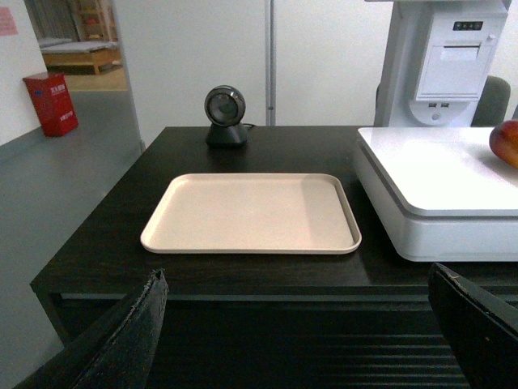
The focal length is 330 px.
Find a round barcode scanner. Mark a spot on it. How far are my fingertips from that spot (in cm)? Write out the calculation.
Where the fingertips would meet: at (294, 275), depth ≈ 10.0 cm
Round barcode scanner: at (225, 105), depth ≈ 71.7 cm
Forward = object depth - fingertip depth = 71.7 - 10.0 = 61.7 cm
Right of the fingertips ≈ -9.9 cm
Down from the fingertips ≈ -23.4 cm
Straight-line distance = √(forward² + right² + down²) = √(61.7² + (-9.9)² + (-23.4)²) = 66.7 cm
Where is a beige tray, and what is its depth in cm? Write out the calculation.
Pixel: (267, 214)
Edges: (153, 213), (351, 213)
Apparent size = 351 - 153 = 198 px
True size ≈ 29.9 cm
Distance = focal length · true size / apparent size = 330 · 29.9 / 198 = 49.8 cm
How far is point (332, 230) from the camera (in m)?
0.468
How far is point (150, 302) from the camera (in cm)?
8.5
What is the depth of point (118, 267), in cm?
41.2
